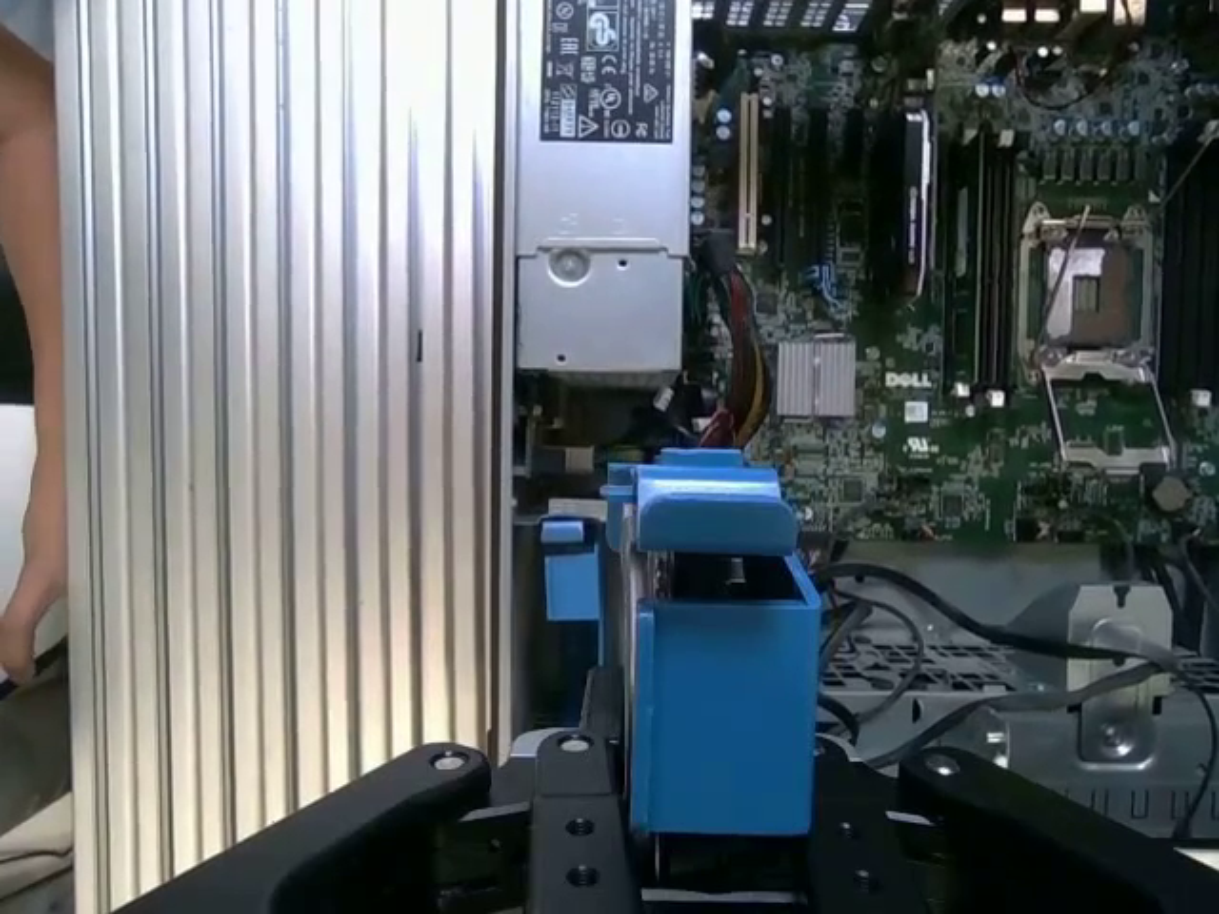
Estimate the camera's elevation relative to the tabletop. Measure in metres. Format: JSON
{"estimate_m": 0.446}
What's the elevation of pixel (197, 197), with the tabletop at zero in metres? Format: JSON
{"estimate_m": 0.000}
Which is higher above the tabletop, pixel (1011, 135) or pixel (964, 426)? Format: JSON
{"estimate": "pixel (1011, 135)"}
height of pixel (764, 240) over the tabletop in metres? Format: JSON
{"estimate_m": 0.020}
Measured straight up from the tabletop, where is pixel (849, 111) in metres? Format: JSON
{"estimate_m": 0.024}
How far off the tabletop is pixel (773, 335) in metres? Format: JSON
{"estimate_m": 0.019}
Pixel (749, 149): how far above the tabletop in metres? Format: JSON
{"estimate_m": 0.028}
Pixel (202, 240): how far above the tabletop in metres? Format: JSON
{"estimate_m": 0.000}
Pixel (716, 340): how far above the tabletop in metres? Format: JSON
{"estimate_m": 0.021}
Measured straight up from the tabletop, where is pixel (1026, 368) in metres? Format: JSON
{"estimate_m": 0.019}
